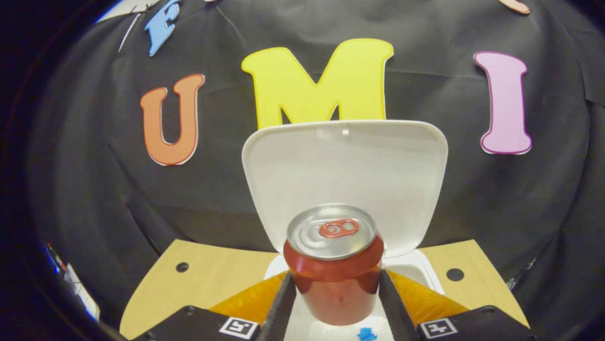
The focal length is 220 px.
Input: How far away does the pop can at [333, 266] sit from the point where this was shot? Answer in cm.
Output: 9.6 centimetres
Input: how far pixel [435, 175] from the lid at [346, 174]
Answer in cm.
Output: 8.7 centimetres
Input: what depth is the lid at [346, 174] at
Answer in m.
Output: 0.186 metres
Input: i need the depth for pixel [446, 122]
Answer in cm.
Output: 37.8 centimetres
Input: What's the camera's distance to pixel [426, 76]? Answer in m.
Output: 0.361 metres
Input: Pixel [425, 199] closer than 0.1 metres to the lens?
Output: no
